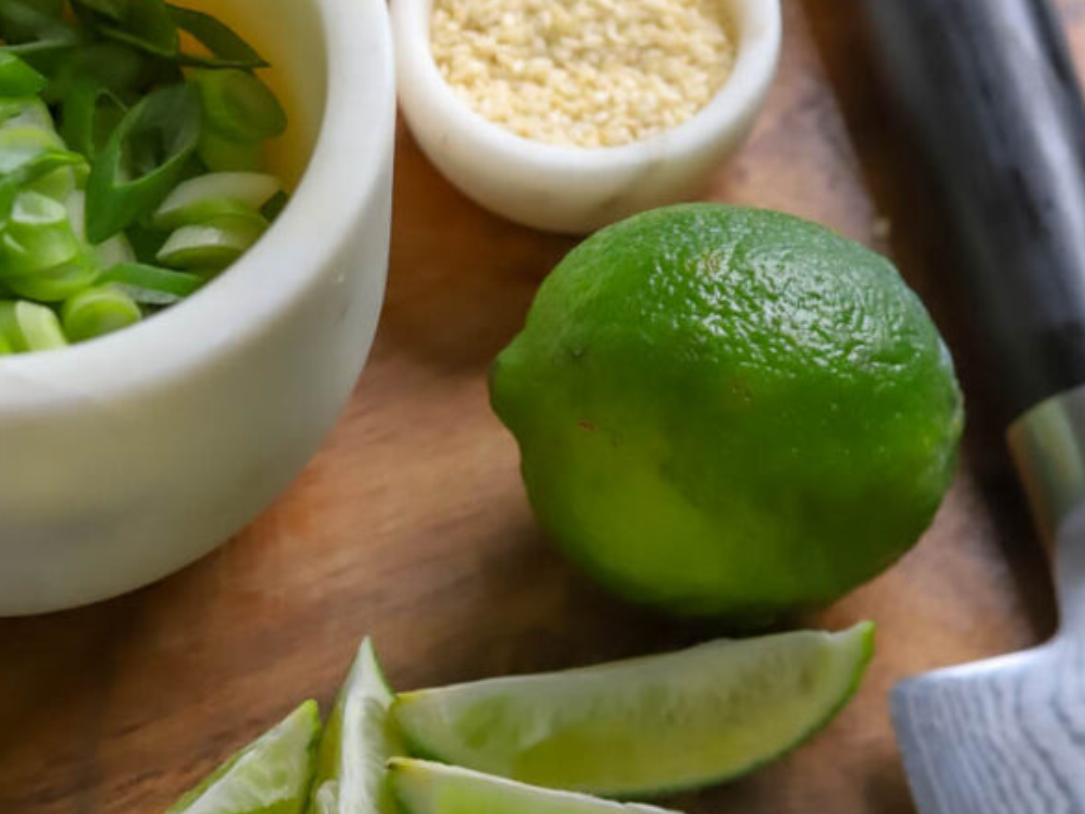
From the whole lime at (731,408) to the pile of sesame seeds at (579,30) it is 86 mm.
The span of the whole lime at (731,408) from edge to edge is 50 mm.
The camera sees the small white ceramic dish at (587,167) at a depth of 433 mm.
